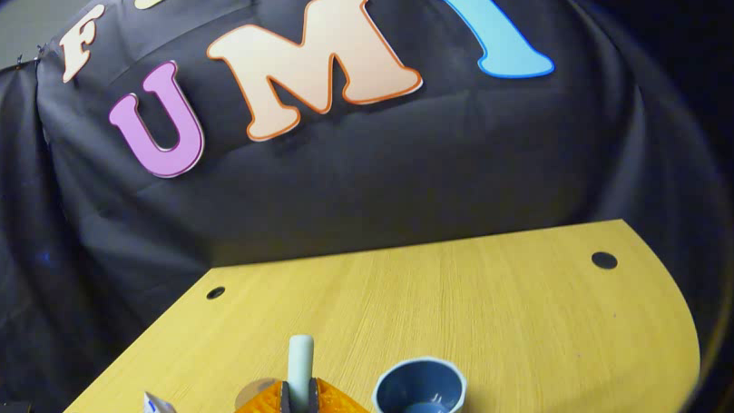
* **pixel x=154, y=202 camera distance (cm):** 61.2
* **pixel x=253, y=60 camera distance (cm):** 49.5
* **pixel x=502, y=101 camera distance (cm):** 47.2
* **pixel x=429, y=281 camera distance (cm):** 48.2
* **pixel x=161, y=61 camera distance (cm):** 48.5
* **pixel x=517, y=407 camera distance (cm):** 20.4
